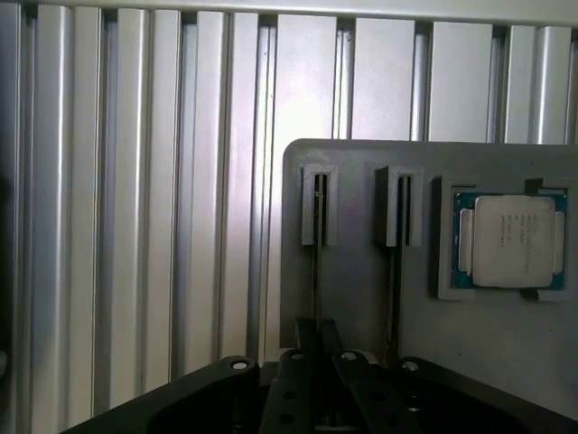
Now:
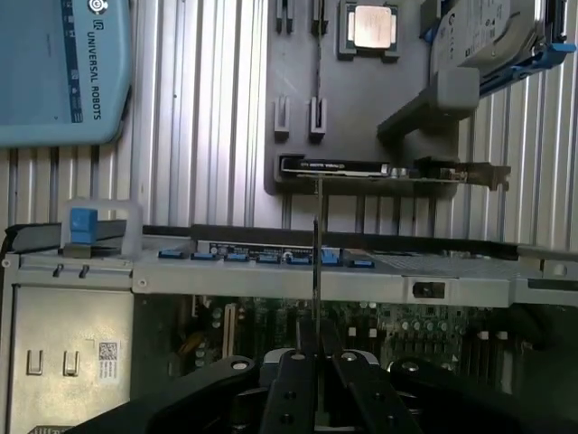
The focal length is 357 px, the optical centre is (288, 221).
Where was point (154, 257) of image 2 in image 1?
out of view
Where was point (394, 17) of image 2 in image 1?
[560, 216]
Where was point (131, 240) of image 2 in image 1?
out of view
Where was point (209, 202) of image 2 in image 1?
out of view
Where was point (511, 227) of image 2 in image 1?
out of view
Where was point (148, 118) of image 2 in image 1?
[46, 414]
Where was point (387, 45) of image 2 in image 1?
[546, 281]
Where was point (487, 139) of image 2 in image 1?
out of view
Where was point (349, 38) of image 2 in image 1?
[461, 267]
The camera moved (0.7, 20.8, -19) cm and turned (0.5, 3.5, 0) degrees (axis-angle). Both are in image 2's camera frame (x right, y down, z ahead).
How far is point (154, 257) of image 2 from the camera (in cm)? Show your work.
Same point in image 1: out of view, so can't triangulate
Depth ≈ 22.5 cm
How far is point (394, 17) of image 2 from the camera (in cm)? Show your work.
Same point in image 1: (560, 216)
Lens distortion: small
Without the rotation = (560, 216) rotated by (-0.5, -3.5, 0) degrees = (527, 219)
Shift in y = 219 - 17 = 202 px
Pixels from centre = 219 - 221 = -2 px
Depth = (focal length · move down - pixels from centre · move ahead) / shift = (357 · 20.8 - (-2) · (-19)) / 202 = (7425.6 - 38) / 202 = 7387.6 / 202 = 36.6 cm
